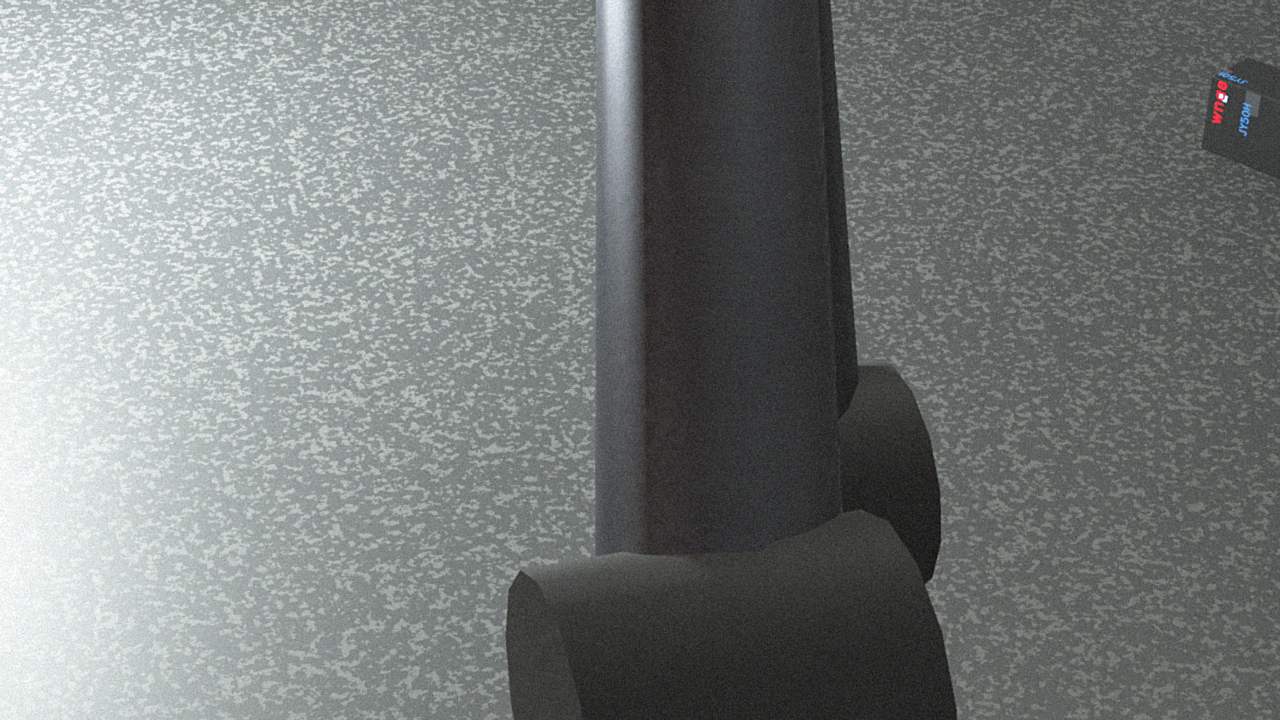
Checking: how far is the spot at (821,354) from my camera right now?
The camera is 59 centimetres from the spot at (821,354).
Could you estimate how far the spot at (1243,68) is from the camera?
129 centimetres, roughly.
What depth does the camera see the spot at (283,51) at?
The spot at (283,51) sits about 138 centimetres away.
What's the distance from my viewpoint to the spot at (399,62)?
Somewhere near 137 centimetres.
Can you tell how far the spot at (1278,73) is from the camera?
The depth is 129 centimetres.
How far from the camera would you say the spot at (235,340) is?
That's 114 centimetres.
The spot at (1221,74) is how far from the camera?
About 128 centimetres from the camera.
